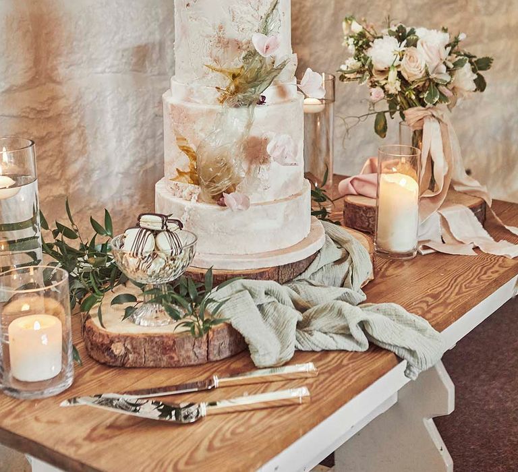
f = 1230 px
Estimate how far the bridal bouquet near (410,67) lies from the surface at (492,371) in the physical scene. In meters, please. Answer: about 0.82 m
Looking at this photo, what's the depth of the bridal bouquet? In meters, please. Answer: about 2.24 m
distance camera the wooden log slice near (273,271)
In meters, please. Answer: about 1.86 m
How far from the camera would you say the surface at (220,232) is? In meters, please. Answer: about 1.86 m
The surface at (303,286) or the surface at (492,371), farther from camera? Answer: the surface at (492,371)
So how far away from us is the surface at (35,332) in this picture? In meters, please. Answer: about 1.59 m
